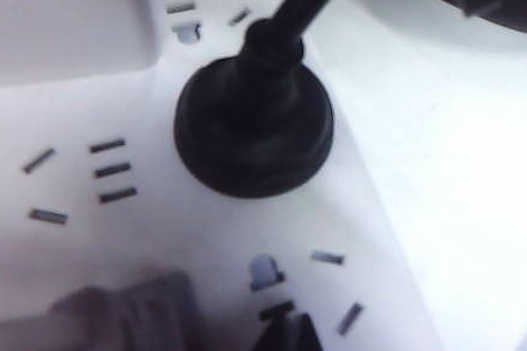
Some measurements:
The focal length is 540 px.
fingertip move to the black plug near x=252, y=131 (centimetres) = 1.2 to the left; 1.4 up; 3.9 forward
